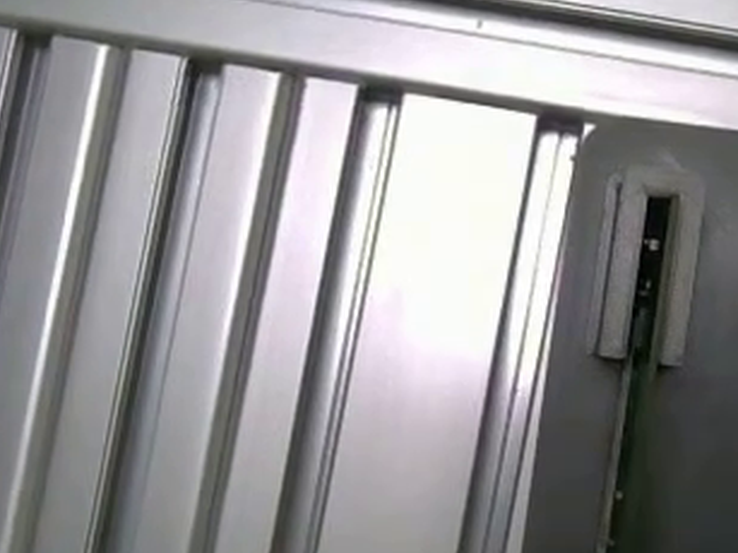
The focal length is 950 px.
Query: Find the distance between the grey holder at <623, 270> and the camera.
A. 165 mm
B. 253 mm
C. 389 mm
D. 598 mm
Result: A.
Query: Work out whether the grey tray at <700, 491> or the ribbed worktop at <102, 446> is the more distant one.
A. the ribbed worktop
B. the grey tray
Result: A.
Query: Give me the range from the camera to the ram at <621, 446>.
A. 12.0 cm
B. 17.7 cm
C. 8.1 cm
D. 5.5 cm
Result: B.
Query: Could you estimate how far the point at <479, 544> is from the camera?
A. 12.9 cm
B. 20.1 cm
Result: B.
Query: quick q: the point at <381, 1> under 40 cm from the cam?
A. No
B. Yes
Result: B.
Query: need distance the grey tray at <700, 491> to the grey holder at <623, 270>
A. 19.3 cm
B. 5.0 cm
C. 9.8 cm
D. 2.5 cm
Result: B.
